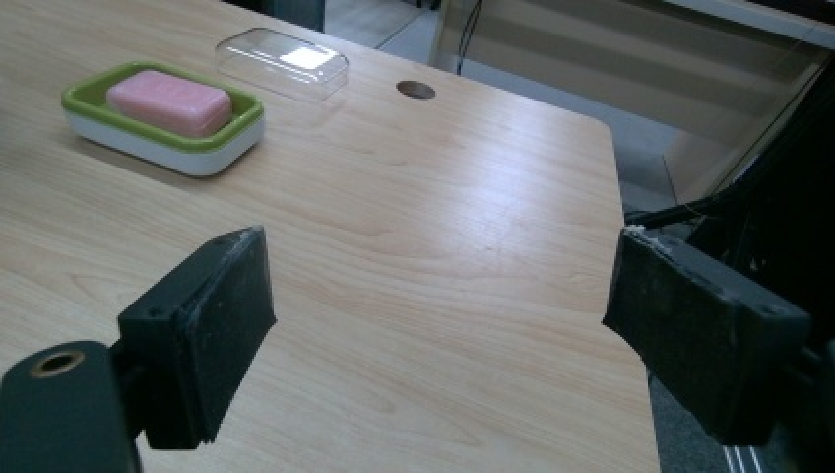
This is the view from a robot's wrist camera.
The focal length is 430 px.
Q: Should a person facing the camera turn left to look at the lid?
A: No
Q: Cutting the print down the middle and keeping only the right piece, would you still have most of the lid?
A: No
